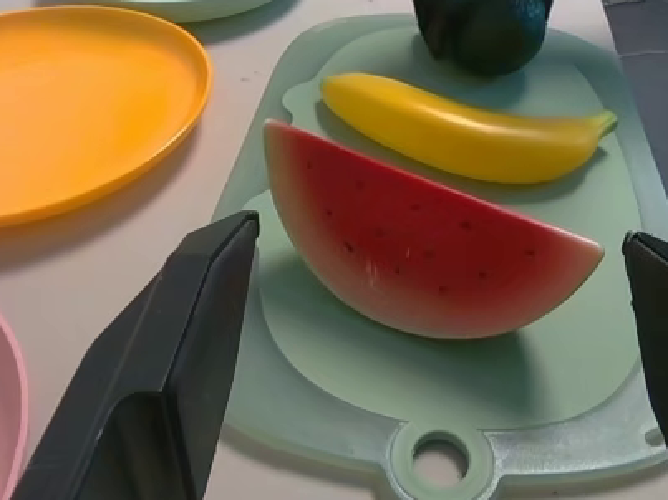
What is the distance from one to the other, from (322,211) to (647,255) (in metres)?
0.149

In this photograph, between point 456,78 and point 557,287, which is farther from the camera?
point 456,78

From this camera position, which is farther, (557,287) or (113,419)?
(557,287)

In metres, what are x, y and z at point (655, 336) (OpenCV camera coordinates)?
(0.055, 0.015, 0.109)

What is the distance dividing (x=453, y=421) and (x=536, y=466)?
0.032 metres

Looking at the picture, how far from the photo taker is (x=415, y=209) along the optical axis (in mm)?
229

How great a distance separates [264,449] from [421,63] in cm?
26.7

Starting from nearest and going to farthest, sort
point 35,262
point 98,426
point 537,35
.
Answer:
point 98,426 → point 35,262 → point 537,35

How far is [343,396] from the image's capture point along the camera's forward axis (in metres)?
0.243

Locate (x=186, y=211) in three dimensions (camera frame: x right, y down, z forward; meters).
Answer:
(-0.070, -0.019, 0.319)

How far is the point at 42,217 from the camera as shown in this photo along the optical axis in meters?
0.302

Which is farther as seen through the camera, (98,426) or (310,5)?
(310,5)

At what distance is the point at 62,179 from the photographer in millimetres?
330

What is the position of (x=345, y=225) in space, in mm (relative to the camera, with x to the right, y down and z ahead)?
(5, -9, 244)

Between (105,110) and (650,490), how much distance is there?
0.325 m

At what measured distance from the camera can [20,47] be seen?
413 mm

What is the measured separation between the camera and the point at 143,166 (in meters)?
0.317

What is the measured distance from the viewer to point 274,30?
0.443 meters

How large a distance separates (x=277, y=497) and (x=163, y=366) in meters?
0.152

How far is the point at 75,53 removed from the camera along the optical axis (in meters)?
0.415

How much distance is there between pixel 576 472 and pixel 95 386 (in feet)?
0.602

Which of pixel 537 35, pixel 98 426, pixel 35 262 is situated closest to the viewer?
pixel 98 426

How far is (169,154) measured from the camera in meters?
0.349
